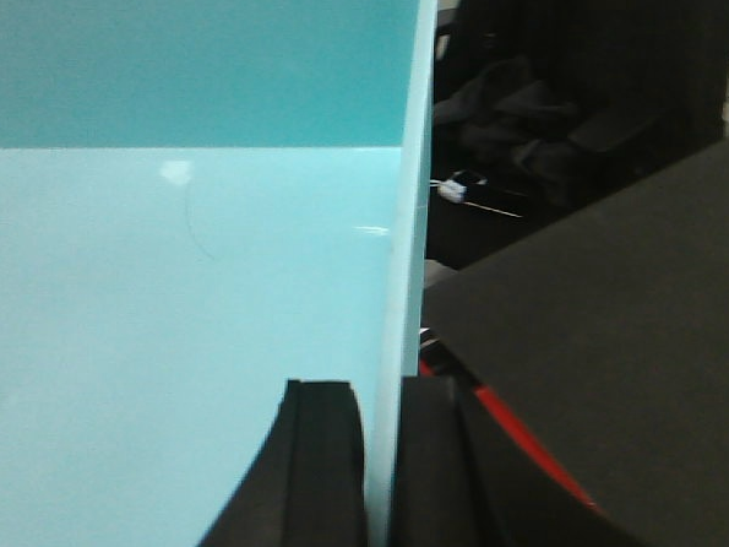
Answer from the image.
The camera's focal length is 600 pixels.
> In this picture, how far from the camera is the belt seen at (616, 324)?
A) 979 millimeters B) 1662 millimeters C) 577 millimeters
C
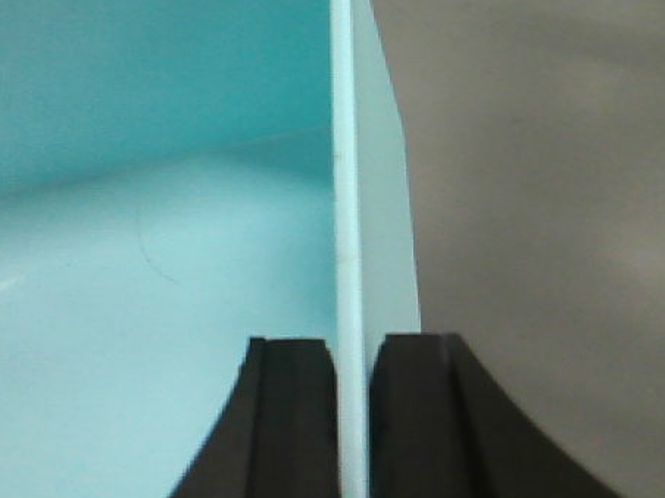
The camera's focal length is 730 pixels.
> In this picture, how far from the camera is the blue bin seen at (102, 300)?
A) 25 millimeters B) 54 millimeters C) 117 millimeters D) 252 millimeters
D
